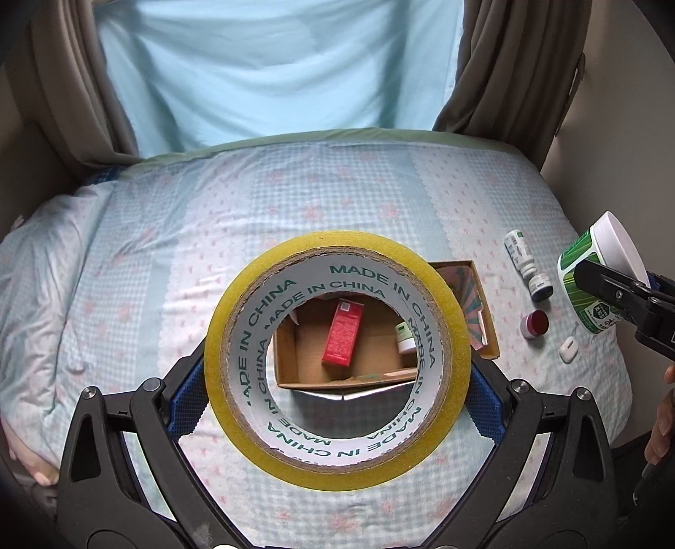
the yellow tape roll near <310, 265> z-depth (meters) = 0.094
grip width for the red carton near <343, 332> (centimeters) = 4.1
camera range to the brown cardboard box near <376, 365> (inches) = 15.4
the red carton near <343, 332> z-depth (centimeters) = 38.0
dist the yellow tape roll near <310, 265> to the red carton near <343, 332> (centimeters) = 30.6
